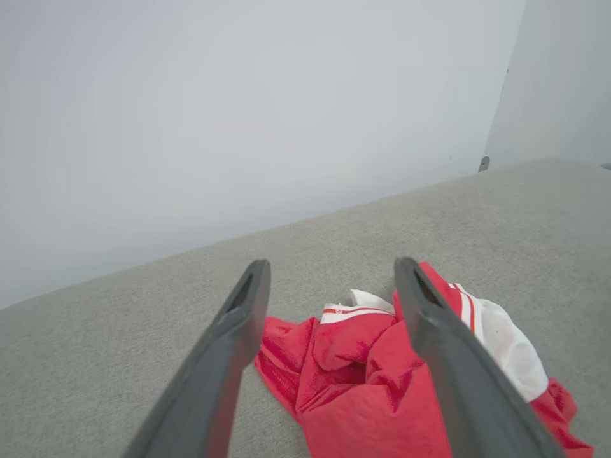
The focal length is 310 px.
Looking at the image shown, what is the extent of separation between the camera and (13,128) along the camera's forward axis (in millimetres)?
390

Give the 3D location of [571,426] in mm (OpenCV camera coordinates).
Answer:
(210, 158, 222)

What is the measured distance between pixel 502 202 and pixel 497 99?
35.4 centimetres

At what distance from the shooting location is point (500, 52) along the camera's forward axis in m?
0.588

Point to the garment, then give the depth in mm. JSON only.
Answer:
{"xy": [368, 356], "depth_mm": 217}

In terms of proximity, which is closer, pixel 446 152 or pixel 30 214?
pixel 30 214

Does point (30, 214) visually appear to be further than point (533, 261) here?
Yes

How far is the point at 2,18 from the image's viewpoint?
0.330 meters

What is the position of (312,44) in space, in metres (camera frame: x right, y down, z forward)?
(0.011, -0.277, 0.459)

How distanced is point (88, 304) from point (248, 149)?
301mm

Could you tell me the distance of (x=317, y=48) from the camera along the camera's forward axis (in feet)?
1.525

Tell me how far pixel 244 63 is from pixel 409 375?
17.24 inches

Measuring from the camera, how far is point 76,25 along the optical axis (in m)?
0.356

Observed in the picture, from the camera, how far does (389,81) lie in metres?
0.537

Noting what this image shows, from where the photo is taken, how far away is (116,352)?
0.321 metres

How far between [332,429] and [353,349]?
0.060 metres

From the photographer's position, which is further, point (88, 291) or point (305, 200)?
point (305, 200)

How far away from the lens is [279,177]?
564 mm
